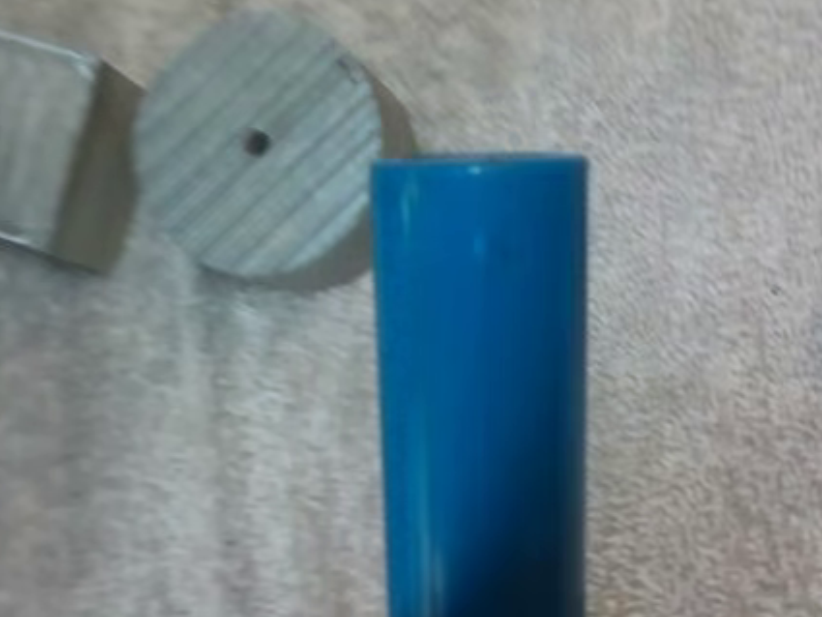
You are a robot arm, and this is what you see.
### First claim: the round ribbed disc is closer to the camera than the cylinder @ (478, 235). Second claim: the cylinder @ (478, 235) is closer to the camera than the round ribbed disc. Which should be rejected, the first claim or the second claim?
the first claim

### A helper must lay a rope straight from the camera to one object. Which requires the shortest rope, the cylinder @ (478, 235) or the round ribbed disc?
the cylinder

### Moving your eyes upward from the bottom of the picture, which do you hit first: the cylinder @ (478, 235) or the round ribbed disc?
the cylinder

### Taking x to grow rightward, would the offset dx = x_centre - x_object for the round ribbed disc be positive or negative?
positive

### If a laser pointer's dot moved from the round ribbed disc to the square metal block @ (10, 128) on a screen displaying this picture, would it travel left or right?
left

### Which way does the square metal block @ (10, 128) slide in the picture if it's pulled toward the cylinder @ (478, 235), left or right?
right

